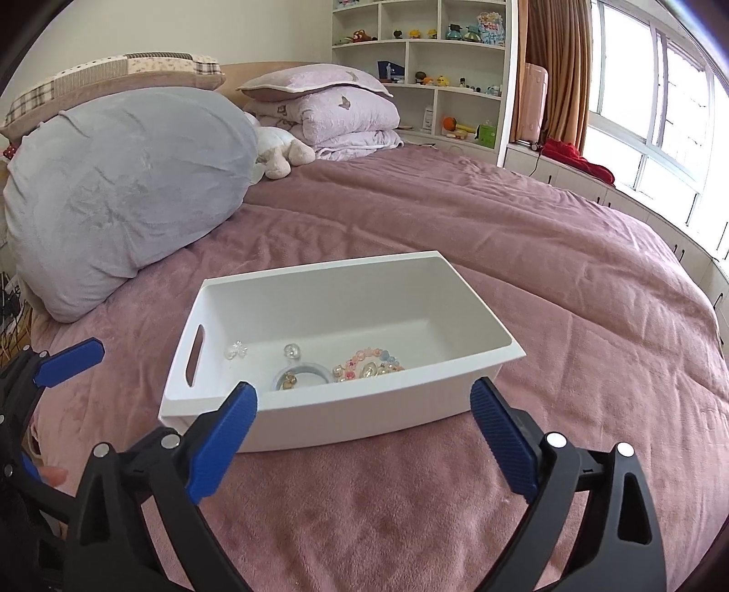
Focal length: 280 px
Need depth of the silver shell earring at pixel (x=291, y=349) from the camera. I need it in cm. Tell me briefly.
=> Around 33.4 cm.
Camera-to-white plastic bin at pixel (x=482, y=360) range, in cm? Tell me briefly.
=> Maybe 19.3 cm.
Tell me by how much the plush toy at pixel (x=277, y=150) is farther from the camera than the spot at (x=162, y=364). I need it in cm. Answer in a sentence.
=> The plush toy at pixel (x=277, y=150) is 51.5 cm farther back.
